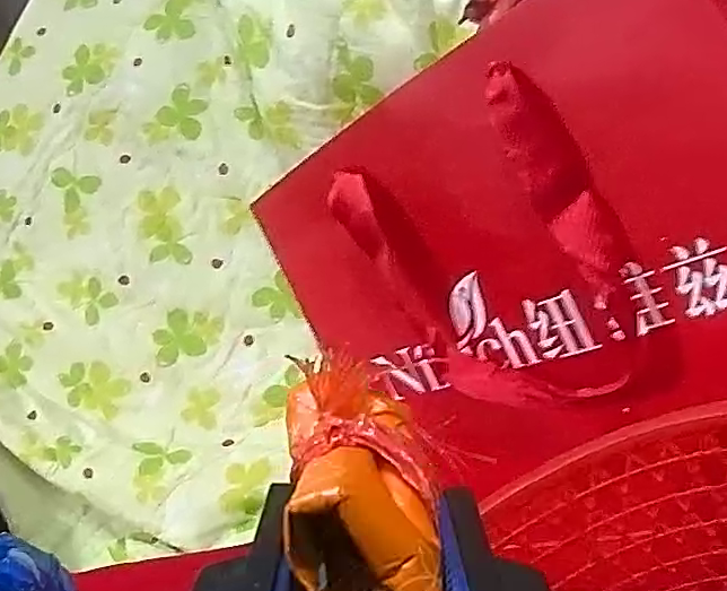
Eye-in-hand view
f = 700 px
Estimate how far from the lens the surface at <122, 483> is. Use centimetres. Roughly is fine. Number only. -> 107
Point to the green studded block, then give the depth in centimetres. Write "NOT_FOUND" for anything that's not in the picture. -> NOT_FOUND
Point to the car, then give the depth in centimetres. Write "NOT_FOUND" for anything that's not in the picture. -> NOT_FOUND
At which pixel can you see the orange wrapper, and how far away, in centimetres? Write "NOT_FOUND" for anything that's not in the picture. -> <365, 570>, 10 centimeters
